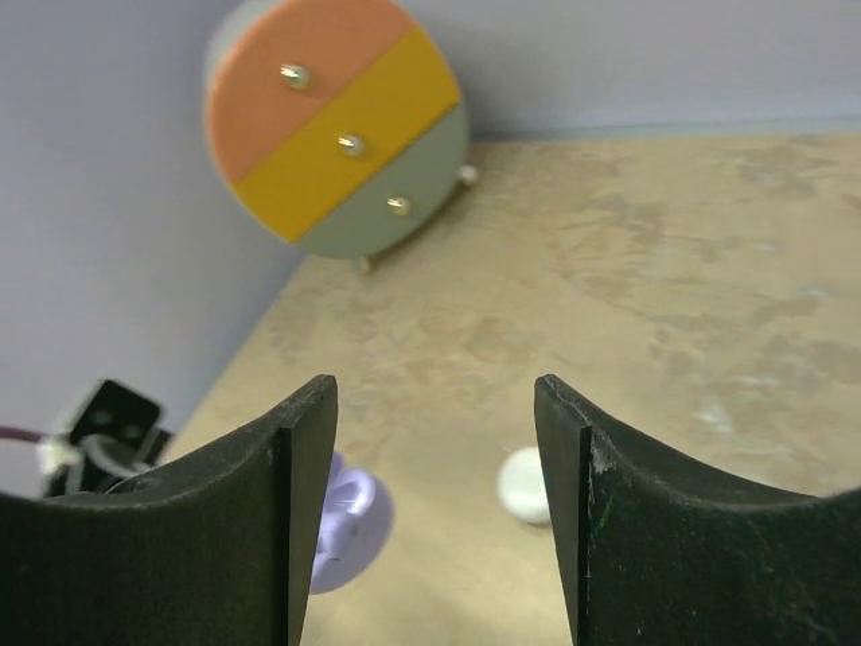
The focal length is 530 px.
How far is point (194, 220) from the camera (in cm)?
63.0
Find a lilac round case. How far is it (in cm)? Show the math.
Pixel: (357, 505)
Edges: (345, 583), (365, 472)
Size in the image = √((365 − 345)² + (583 − 472)²) = 113 px
Actual size ≈ 4.2 cm
Distance = focal length × actual size / size in the image = 530 × 4.2 / 113 = 19.7 cm
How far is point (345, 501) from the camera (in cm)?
19.4
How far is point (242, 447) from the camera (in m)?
0.092
